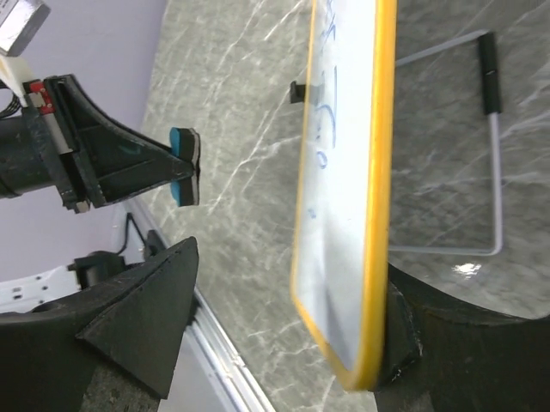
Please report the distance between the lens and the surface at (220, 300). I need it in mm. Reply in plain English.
Its depth is about 478 mm.
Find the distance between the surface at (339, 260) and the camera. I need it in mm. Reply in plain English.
It's 118 mm away.
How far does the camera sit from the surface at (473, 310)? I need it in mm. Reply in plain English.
Roughly 74 mm from the viewpoint.
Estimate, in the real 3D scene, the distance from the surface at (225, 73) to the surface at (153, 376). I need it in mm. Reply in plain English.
Straight line: 426 mm.
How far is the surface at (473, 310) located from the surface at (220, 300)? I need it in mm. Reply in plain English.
Close to 440 mm.
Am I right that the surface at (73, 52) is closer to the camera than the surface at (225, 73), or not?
No
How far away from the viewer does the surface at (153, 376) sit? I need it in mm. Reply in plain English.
Somewhere near 98 mm.
